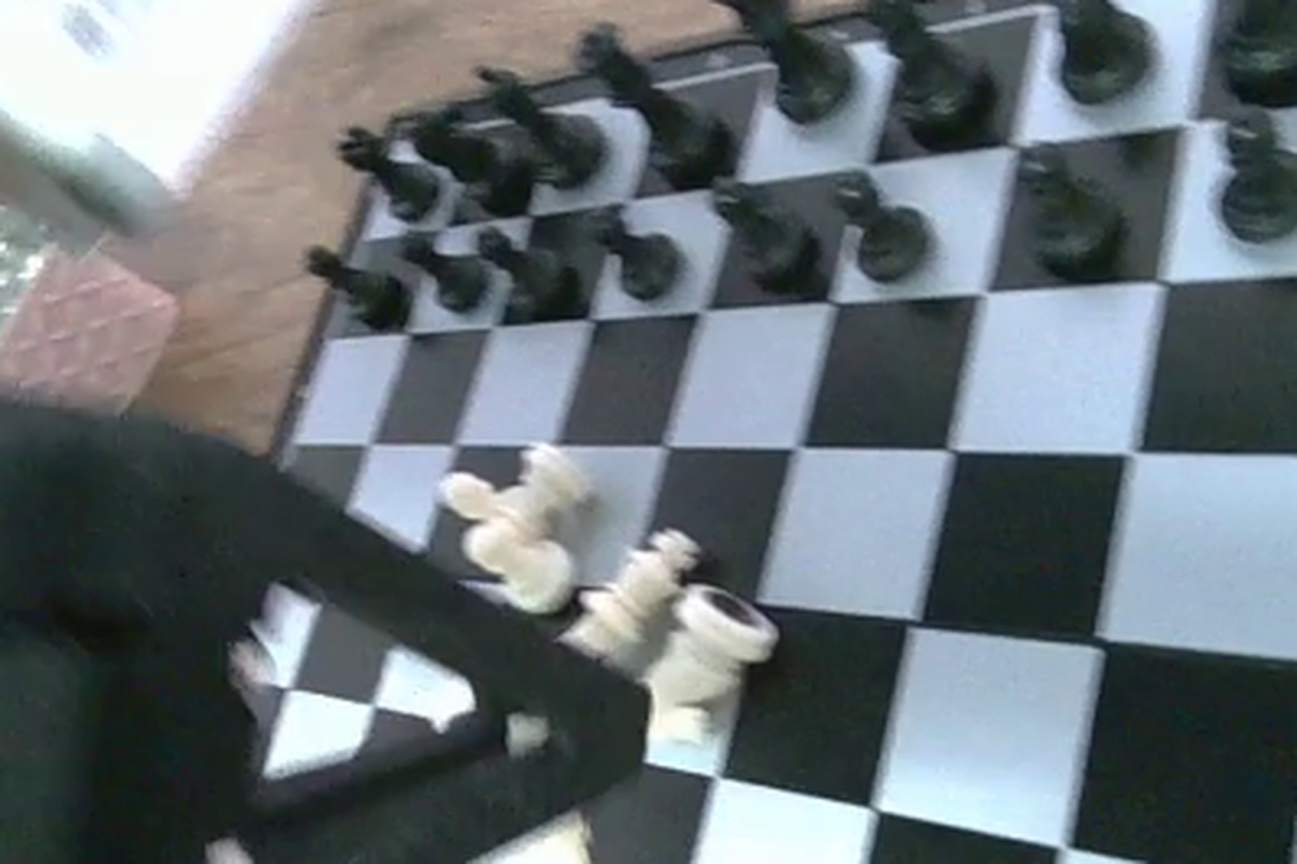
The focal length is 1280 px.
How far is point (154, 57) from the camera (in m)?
0.125
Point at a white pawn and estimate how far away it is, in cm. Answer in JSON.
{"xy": [721, 637], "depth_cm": 22.4}
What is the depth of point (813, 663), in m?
0.228
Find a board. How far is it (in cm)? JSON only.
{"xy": [1103, 555], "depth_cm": 20.4}
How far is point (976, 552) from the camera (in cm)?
21.7
